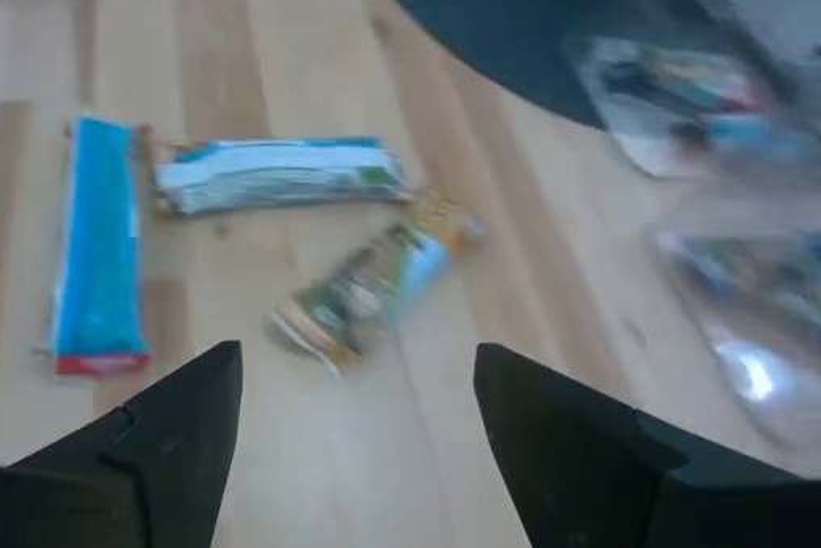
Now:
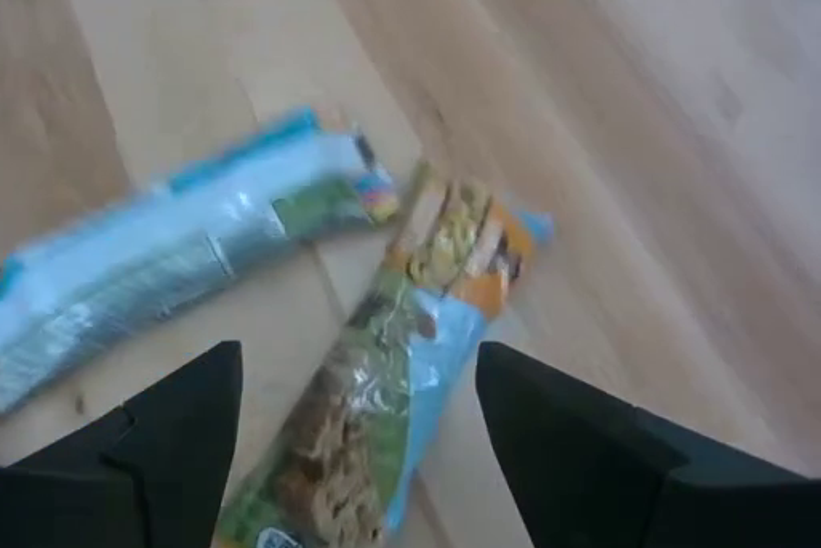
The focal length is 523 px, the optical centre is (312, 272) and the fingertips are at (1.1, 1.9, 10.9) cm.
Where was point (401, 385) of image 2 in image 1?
[404, 267]
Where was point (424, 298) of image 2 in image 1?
[422, 235]
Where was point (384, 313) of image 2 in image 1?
[401, 234]
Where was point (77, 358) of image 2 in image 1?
[235, 204]
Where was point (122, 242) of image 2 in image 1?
[275, 157]
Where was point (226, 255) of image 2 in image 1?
[326, 184]
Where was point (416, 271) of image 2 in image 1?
[420, 223]
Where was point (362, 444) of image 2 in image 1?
[380, 284]
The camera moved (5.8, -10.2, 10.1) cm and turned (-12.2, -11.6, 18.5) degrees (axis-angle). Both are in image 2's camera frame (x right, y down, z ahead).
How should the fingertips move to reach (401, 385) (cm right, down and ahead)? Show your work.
Same point in image 1: (404, 267)
Lens distortion: small
Without the rotation = (404, 267) rotated by (12.2, 11.6, -18.5) degrees = (496, 101)
Shift in y = 101 - 385 = -284 px
Pixels from centre = 101 - 272 = -171 px
Depth = (focal length * move down - pixels from centre * move ahead) / shift = (523 * (-10.2) - (-171) * 10.1) / (-284) = (-5334.6 - (-1727.1)) / (-284) = -3607.5 / (-284) = 12.7 cm
Right of the camera = (x - centre x) * depth / focal length = (401 - 312) * 12.7 / 523 = 2.2 cm
Down from the camera = (y - centre y) * depth / focal length = (385 - 272) * 12.7 / 523 = 2.7 cm
From the fingertips = (right, down, depth) - fingertips = (2.2, 2.7, 12.7) - (1.1, 1.9, 10.9) = (1.1, 0.8, 1.8) cm
Would the fingertips close on that exact spot? maybe
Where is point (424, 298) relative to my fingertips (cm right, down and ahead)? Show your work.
Same point in image 1: (422, 235)
Lens distortion: small
Without the rotation = (422, 235) rotated by (12.2, 11.6, -18.5) degrees = (507, 59)
Shift in y = 59 - 298 = -239 px
Pixels from centre = 59 - 272 = -213 px
Depth = (focal length * move down - pixels from centre * move ahead) / shift = (523 * (-10.2) - (-213) * 10.1) / (-239) = (-5334.6 - (-2151.3)) / (-239) = -3183.3 / (-239) = 13.3 cm
Right of the camera = (x - centre x) * depth / focal length = (424 - 312) * 13.3 / 523 = 2.8 cm
Down from the camera = (y - centre y) * depth / focal length = (298 - 272) * 13.3 / 523 = 0.7 cm
From the fingertips = (right, down, depth) - fingertips = (2.8, 0.7, 13.3) - (1.1, 1.9, 10.9) = (1.7, -1.2, 2.4) cm
Would the fingertips close on that exact spot? no
